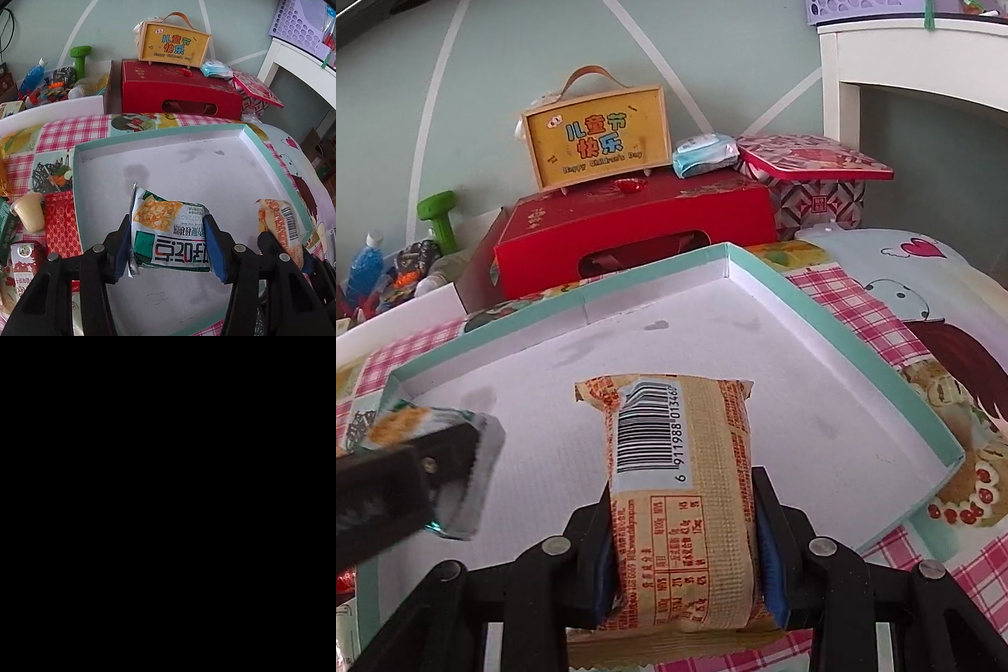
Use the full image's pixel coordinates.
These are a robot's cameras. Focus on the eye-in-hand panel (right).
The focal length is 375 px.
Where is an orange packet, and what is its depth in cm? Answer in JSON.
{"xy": [685, 497], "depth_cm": 9.0}
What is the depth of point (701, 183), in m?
0.44
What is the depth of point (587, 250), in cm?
39.0
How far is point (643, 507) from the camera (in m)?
0.09
